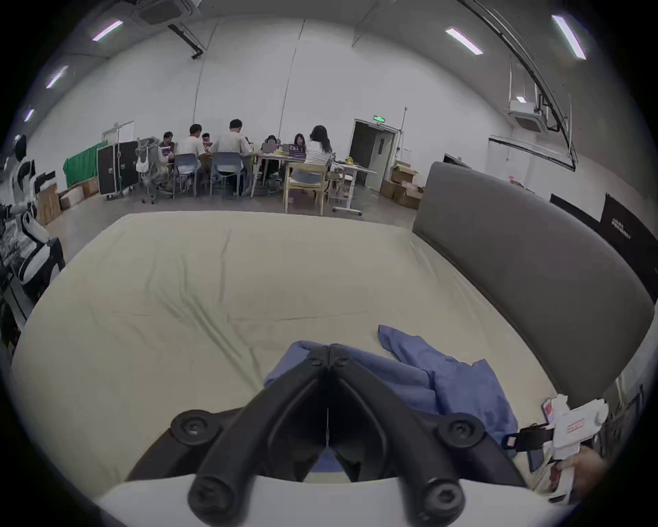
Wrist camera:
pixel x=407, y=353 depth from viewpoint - 0.40m.
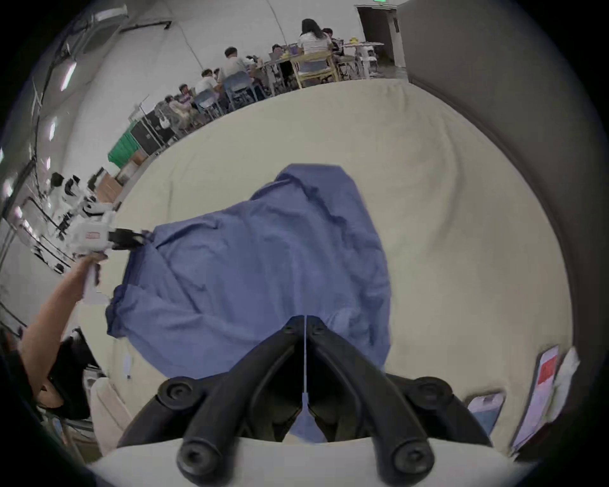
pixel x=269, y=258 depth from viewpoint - 0.24m.
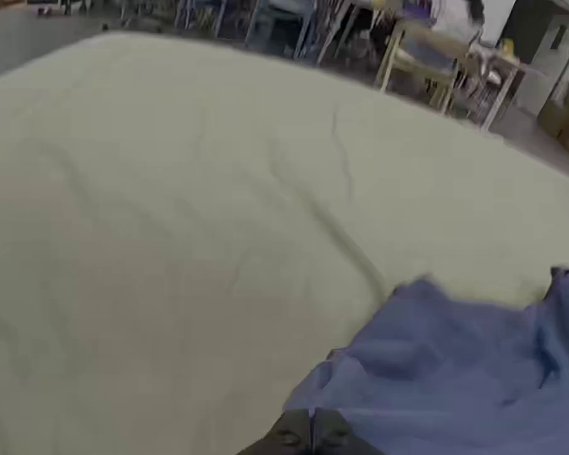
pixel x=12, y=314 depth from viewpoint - 0.28m.
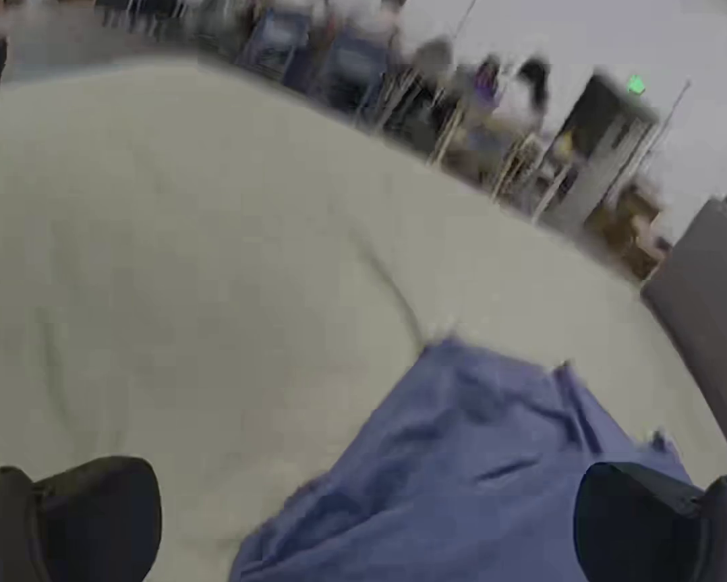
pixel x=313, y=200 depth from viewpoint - 0.79m.
